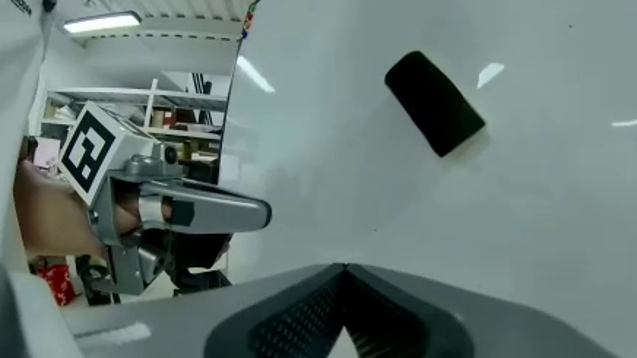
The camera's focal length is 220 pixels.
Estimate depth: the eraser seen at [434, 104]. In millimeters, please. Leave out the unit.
218
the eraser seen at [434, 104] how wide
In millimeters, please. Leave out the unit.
58
